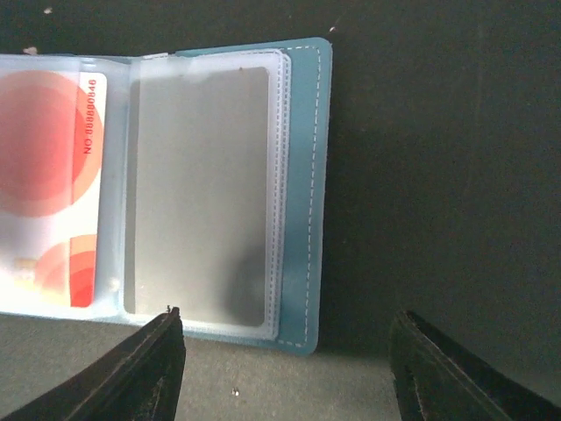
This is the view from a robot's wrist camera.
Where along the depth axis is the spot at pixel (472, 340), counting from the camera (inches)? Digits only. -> 4.8
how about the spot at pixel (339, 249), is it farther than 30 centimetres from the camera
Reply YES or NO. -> NO.
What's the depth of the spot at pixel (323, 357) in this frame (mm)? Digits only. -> 127
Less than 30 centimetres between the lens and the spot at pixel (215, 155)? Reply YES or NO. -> YES.
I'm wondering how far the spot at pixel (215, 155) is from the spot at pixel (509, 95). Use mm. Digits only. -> 107
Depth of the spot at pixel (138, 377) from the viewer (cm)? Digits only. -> 6.7
